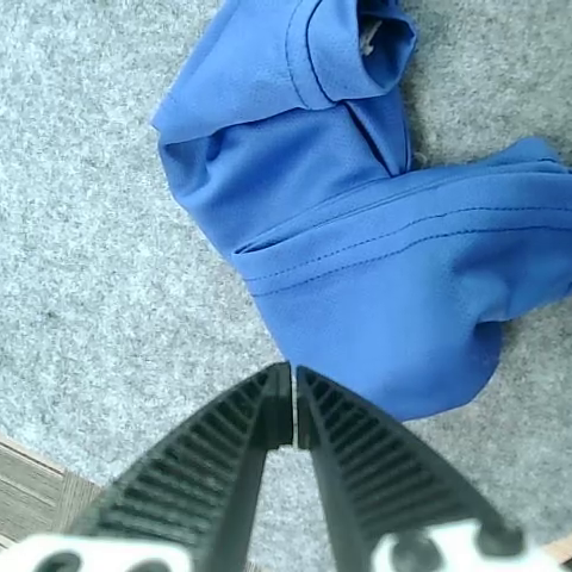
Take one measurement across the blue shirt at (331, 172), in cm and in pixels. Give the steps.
Real size ≈ 16.6 cm
Edges: (187, 62), (518, 315)
Size in pixels = √((518 − 187)² + (315 − 62)²) = 417 px
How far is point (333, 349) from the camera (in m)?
0.201
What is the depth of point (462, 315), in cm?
17.1
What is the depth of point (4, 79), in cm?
27.3
